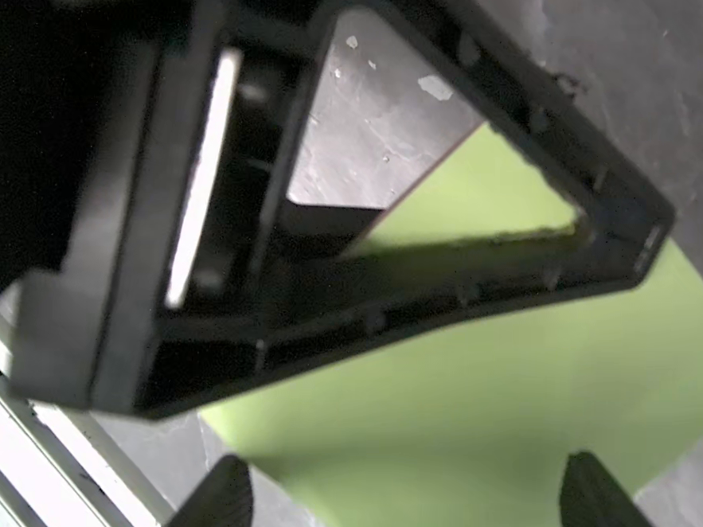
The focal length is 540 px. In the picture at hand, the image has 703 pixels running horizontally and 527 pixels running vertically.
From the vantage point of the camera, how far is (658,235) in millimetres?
82

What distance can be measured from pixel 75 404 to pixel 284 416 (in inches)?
1.36

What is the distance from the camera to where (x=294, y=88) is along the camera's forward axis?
0.196 ft

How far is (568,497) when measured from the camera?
95 millimetres

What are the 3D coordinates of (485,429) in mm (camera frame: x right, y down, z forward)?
(24, 26, 98)

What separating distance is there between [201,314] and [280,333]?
0.41 inches

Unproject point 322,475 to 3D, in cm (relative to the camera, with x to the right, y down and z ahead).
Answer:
(-0.4, 3.3, 9.9)

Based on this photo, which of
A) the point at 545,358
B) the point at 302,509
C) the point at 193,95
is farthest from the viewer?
the point at 302,509

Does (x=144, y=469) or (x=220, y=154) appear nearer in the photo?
(x=220, y=154)

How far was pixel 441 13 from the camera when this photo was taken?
0.195ft

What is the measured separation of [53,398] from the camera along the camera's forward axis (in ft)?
0.217

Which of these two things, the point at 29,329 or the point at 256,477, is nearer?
the point at 29,329

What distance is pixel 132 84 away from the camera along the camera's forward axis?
51 mm

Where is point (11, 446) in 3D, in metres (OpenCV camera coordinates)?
(-0.147, 0.072, 0.257)

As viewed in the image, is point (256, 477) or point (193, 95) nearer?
point (193, 95)

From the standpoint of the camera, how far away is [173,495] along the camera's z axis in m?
0.243

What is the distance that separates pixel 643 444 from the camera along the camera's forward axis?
0.103 meters

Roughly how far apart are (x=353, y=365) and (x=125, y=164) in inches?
1.93

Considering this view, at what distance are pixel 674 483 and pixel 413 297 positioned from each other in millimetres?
170

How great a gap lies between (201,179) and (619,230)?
0.063 meters

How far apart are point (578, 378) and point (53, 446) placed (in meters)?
0.235

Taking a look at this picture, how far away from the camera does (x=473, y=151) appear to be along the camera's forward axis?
0.079 meters

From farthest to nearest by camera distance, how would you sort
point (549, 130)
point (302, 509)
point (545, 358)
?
point (302, 509), point (545, 358), point (549, 130)
